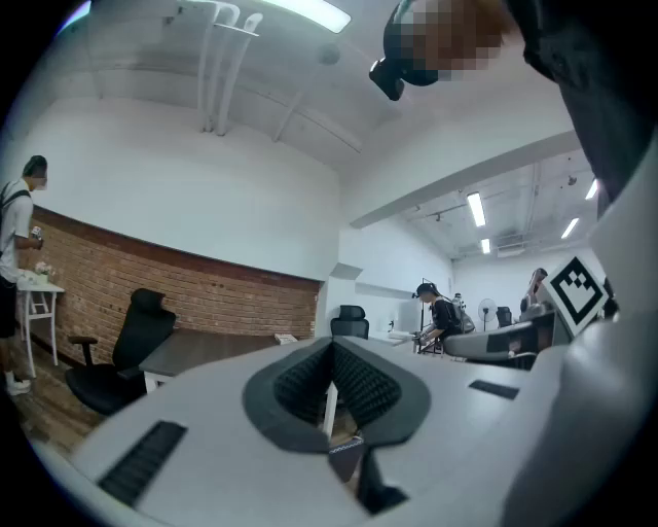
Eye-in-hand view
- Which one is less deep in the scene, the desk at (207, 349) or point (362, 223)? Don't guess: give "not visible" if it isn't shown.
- the desk at (207, 349)
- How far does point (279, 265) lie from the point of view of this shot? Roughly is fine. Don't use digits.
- one hundred forty-eight centimetres
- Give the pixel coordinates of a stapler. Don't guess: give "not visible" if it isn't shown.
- not visible
